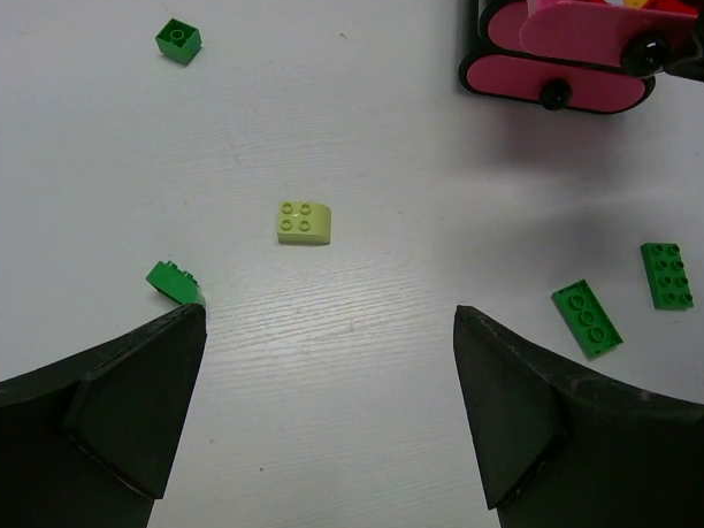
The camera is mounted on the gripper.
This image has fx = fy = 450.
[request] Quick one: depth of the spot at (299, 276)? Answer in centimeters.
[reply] around 40.1 cm
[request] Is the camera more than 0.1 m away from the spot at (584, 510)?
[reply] no
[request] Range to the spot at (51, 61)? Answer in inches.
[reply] around 17.9 in
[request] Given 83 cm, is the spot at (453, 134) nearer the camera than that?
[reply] yes
